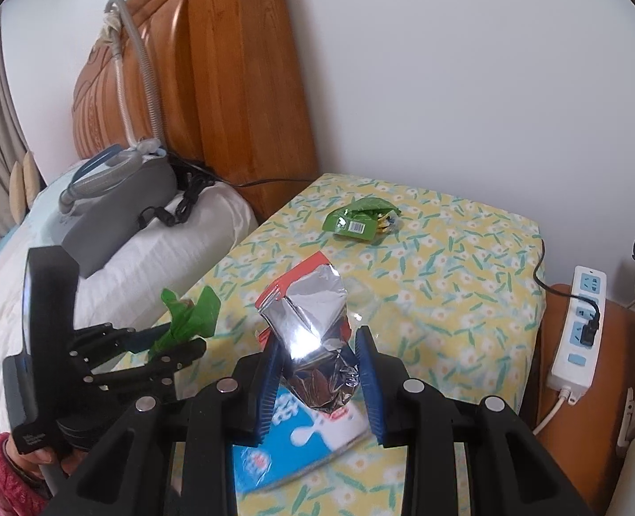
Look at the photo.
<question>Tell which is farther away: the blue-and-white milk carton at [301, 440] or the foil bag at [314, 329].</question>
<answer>The blue-and-white milk carton</answer>
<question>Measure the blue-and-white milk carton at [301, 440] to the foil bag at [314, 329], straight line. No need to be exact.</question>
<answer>10 centimeters</answer>
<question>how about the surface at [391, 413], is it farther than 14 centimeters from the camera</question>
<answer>Nope</answer>
